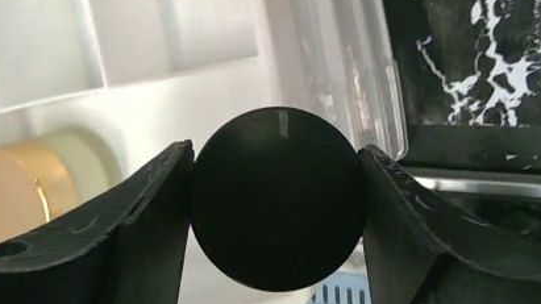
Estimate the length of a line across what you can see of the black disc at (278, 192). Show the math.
True size: about 4.5 cm
Endpoints: (278, 107), (278, 291)
Size in the image = 291 - 107 = 184 px
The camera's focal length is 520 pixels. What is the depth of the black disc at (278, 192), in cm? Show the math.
Depth = focal length * true size / size in the image = 520 * 4.5 / 184 = 12.7 cm
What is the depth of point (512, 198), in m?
0.370
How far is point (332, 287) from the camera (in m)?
0.446
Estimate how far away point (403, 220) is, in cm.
8.7
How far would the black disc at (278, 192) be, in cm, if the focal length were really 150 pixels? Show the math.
Depth = focal length * true size / size in the image = 150 * 4.5 / 184 = 3.7 cm
